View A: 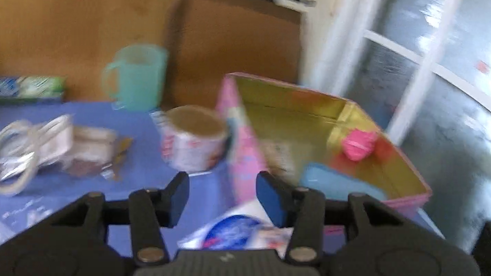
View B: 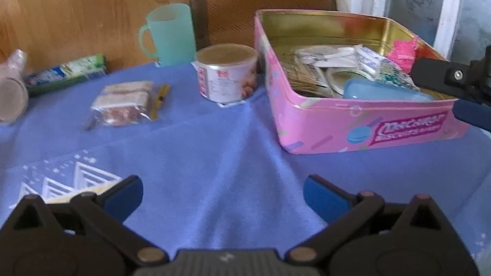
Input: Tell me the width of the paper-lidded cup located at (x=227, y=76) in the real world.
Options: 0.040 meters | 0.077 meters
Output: 0.077 meters
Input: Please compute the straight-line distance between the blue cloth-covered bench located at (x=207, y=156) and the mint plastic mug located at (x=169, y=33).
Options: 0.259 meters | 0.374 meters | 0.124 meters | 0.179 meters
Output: 0.259 meters
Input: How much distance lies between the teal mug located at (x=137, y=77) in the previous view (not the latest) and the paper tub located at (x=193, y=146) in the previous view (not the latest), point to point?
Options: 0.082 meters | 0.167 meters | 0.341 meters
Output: 0.167 meters
